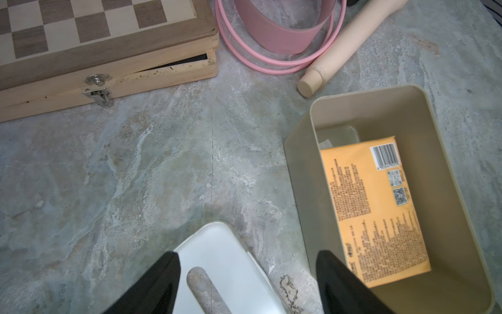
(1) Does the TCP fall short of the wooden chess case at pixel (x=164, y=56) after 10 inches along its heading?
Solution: no
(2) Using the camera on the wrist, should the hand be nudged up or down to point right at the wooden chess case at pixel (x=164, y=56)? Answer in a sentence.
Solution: In the wrist camera image, pointing straight at the wooden chess case at pixel (x=164, y=56) requires the gripper to move up.
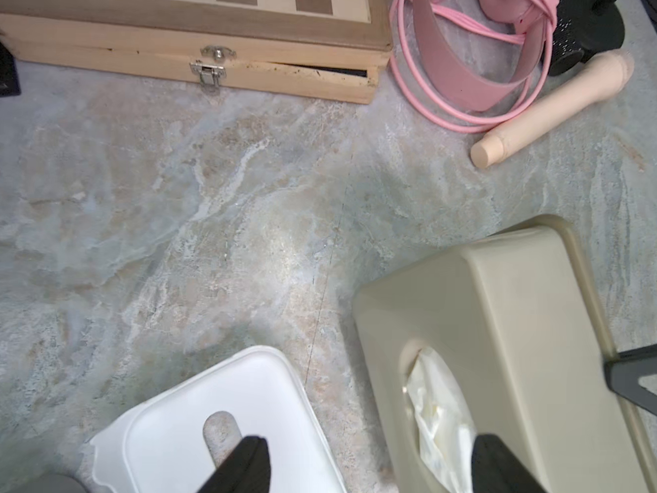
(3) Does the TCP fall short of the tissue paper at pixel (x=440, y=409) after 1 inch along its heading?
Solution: yes
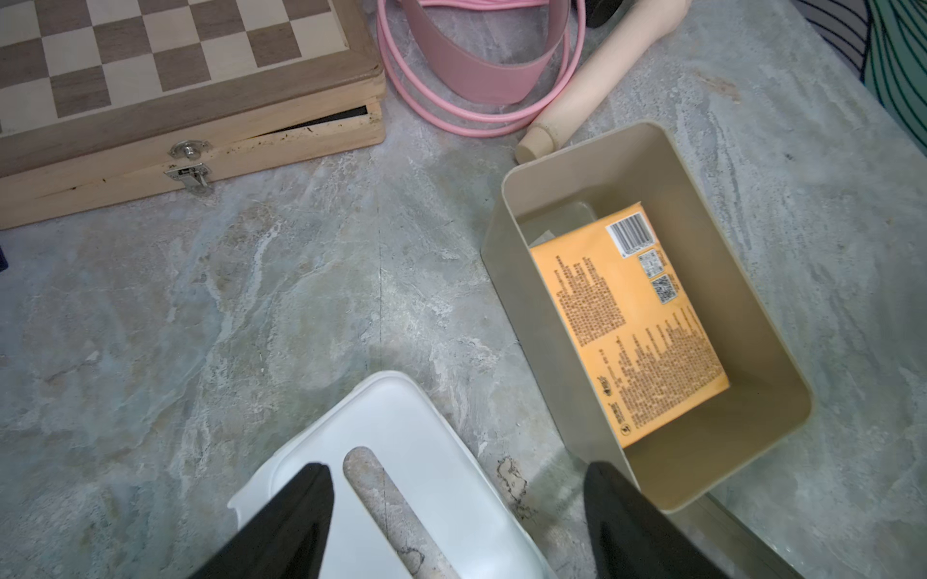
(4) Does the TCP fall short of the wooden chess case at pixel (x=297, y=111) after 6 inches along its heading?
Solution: yes
